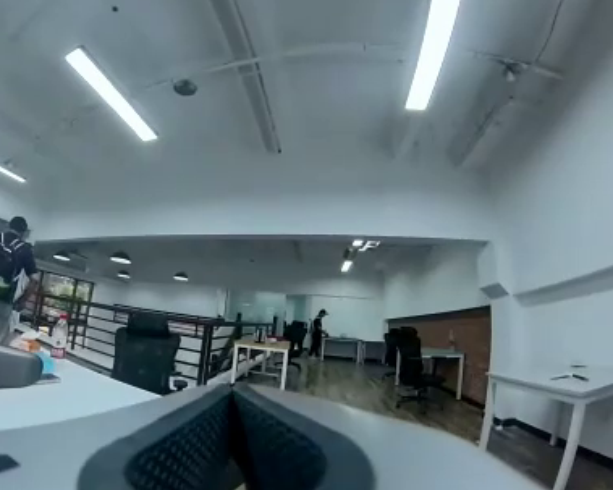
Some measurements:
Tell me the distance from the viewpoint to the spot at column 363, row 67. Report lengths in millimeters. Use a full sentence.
From the viewpoint of this photo, the spot at column 363, row 67 is 2342 millimeters away.
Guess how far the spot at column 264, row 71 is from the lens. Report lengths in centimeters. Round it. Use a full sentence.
From the lens, the spot at column 264, row 71 is about 238 centimeters away.
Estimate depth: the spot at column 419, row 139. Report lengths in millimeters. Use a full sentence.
In camera coordinates, the spot at column 419, row 139 has a depth of 3168 millimeters.
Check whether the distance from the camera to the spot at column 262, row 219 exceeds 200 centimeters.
Yes.
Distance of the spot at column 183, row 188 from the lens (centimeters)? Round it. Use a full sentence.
The depth of the spot at column 183, row 188 is 349 centimeters.
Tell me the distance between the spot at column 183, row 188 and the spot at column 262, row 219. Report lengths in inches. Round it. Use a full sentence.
The estimated distance from the spot at column 262, row 219 to the spot at column 183, row 188 is 58 inches.
